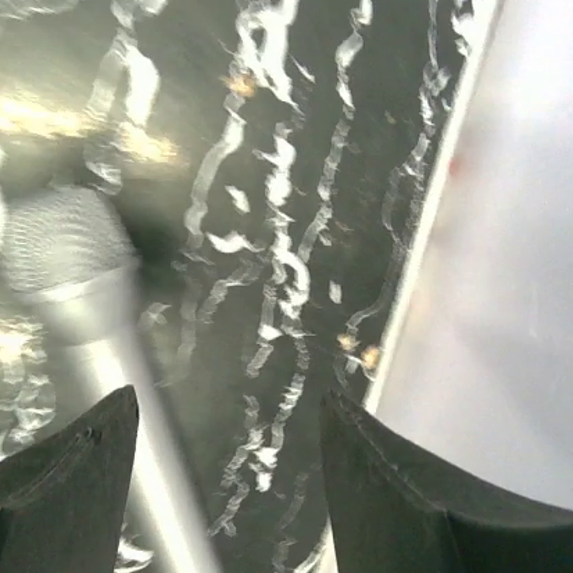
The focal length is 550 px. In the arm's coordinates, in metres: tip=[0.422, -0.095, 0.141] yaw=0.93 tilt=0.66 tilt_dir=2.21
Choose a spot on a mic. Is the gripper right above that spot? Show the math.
Mic: at (70, 261)
Going straight down, the gripper lands at: (176, 312)
Offset right in the image ≈ -0.043 m
Offset up in the image ≈ 0.031 m
Image right, in the arm's axes = (cos(yaw), sin(yaw)) = (cos(0.93), sin(0.93)) = (0.598, 0.802)
Image up, in the arm's axes = (-sin(yaw), cos(yaw)) = (-0.802, 0.598)
Move = offset right × image right + offset up × image up = -0.043 × (0.598, 0.802) + 0.031 × (-0.802, 0.598) = (-0.051, -0.016) m
Goal = tip + move = (0.422, -0.095) + (-0.051, -0.016) = (0.371, -0.111) m
Distance to move = √((-0.051)² + (-0.016)²) = 0.053 m
Lined up (within 0.02 m)? 0.053 ≥ 0.02, so no
